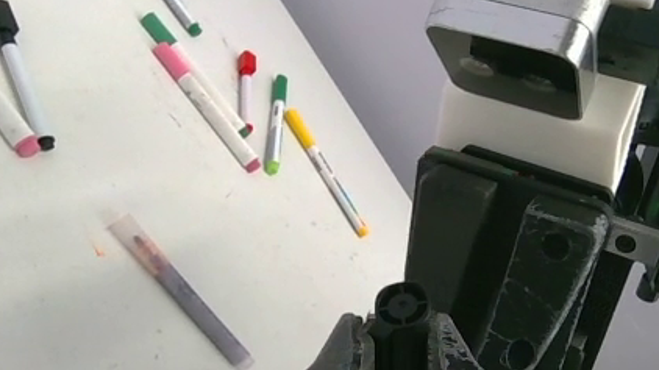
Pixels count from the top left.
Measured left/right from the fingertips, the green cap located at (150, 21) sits 208 millimeters to the left.
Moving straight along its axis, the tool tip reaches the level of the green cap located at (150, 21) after 372 millimeters.
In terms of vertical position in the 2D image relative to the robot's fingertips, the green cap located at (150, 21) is further up.
